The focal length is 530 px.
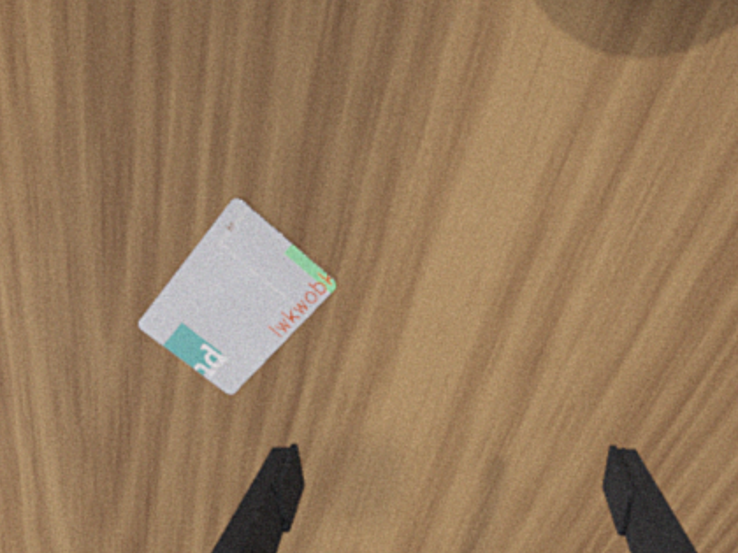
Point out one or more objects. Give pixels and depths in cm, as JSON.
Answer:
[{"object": "card", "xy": [236, 299], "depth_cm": 24.4}]

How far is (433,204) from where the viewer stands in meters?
0.208

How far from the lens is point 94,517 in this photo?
1.071ft

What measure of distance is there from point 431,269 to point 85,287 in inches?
6.26

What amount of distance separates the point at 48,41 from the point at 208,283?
10.3 centimetres

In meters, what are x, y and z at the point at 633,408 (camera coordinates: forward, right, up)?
(0.222, 0.120, -0.060)

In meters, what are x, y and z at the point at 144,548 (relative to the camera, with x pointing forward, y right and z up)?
(0.330, -0.134, -0.167)

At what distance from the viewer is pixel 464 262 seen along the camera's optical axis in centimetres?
21.4

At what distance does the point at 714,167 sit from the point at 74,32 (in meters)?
0.236

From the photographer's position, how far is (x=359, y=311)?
23.4 cm

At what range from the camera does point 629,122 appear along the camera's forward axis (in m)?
0.180

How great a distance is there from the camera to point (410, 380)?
24.2 cm

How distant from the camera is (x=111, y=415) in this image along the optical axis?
0.949ft

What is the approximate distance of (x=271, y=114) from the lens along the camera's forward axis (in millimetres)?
209
